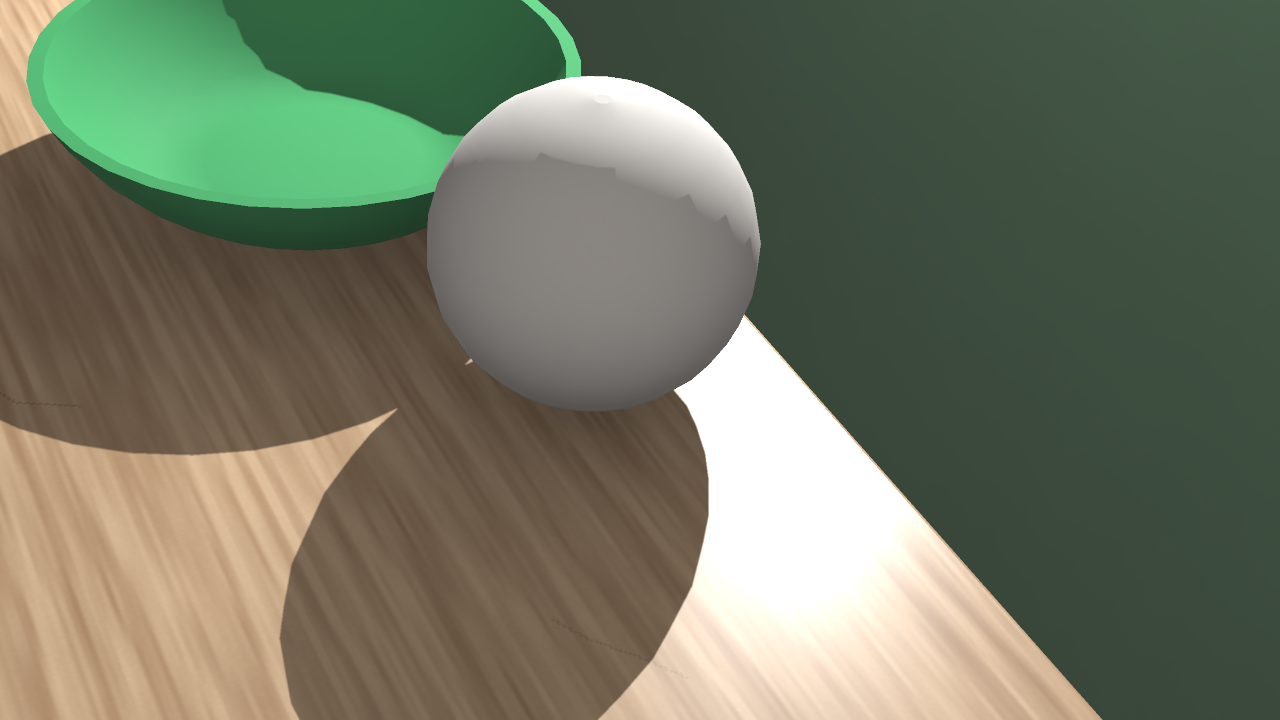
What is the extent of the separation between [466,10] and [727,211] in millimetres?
123

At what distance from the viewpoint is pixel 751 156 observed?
938 mm

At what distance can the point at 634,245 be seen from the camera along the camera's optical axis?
0.289m

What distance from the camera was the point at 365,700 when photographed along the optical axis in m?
0.270

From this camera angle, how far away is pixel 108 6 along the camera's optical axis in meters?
0.380

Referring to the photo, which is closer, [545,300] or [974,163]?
[545,300]

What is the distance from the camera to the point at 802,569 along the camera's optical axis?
0.299 metres

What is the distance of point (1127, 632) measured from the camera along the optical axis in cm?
74.6

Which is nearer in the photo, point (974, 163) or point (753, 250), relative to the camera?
point (753, 250)

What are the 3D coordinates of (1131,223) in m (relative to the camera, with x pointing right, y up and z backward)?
(0.182, 0.050, -0.686)

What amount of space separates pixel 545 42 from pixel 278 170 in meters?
0.060

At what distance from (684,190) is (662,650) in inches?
2.83

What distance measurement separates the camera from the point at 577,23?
43.01 inches

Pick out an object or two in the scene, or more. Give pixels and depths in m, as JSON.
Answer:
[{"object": "ball", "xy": [593, 244], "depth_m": 0.288}]

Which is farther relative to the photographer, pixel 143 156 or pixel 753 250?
pixel 143 156

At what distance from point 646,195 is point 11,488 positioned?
0.371 ft

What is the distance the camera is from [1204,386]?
2.201 ft

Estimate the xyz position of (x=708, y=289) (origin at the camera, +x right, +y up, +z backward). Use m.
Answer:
(0.011, 0.011, -0.298)
